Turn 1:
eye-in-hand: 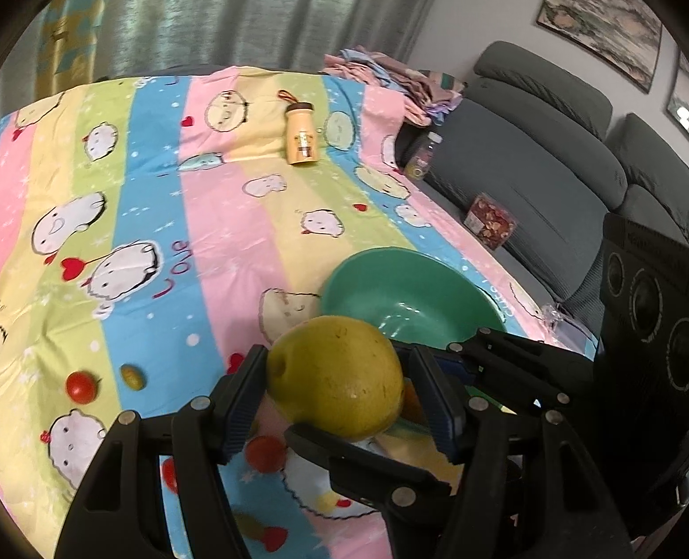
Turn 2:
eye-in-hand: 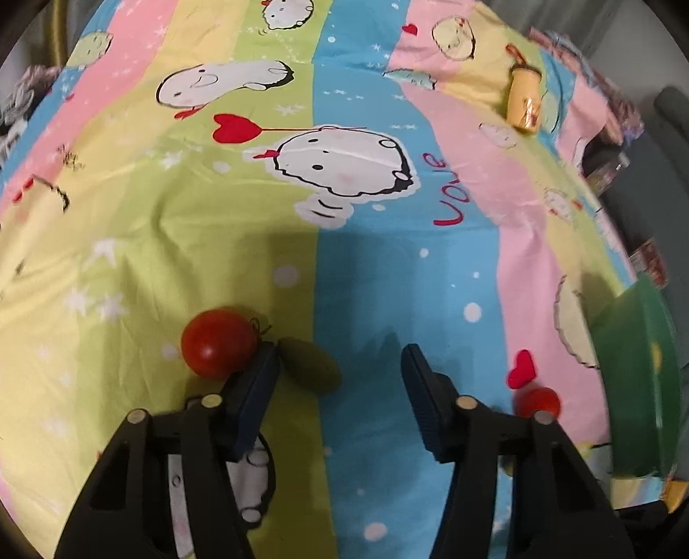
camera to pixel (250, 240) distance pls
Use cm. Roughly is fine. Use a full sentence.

Judging by eye, pixel (250, 240) is 12 cm from the camera.

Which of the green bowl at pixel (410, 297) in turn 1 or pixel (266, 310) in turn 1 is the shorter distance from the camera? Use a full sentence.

Of the green bowl at pixel (410, 297) in turn 1 and pixel (266, 310) in turn 1, the one in front from the camera's view is pixel (266, 310) in turn 1.

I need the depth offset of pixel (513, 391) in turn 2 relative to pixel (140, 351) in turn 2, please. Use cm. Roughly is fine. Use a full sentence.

The extra depth of pixel (513, 391) in turn 2 over pixel (140, 351) in turn 2 is 5 cm.

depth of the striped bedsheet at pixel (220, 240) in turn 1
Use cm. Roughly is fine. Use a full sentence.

Relative to the camera, the striped bedsheet at pixel (220, 240) in turn 1 sits at a depth of 33 cm.

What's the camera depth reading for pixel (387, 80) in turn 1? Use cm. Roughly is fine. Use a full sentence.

The camera depth at pixel (387, 80) in turn 1 is 62 cm.

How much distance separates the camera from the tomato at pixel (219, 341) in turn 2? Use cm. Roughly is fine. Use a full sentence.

The camera sees the tomato at pixel (219, 341) in turn 2 at a depth of 10 cm.

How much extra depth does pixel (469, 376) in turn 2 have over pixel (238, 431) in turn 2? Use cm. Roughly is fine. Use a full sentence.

The distance from the camera to pixel (469, 376) in turn 2 minus the distance to pixel (238, 431) in turn 2 comes out to 7 cm.

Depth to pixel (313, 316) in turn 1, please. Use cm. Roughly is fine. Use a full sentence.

The distance between the lens and pixel (313, 316) in turn 1 is 30 cm.

